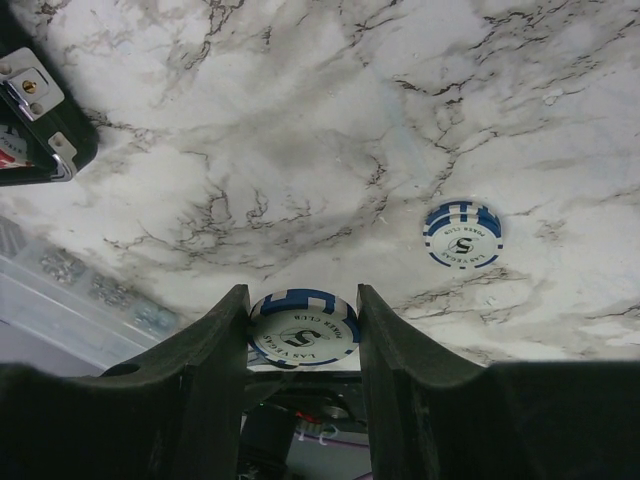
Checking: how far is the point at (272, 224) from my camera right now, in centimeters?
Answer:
25.7
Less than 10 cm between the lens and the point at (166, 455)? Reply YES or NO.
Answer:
YES
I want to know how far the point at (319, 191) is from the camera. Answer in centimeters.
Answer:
22.5
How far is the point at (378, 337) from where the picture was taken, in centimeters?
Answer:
9.3
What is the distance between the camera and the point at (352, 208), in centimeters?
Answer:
22.8
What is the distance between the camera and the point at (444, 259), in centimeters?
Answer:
22.5
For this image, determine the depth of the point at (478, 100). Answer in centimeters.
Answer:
16.5
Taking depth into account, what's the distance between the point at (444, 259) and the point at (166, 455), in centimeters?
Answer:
19.0
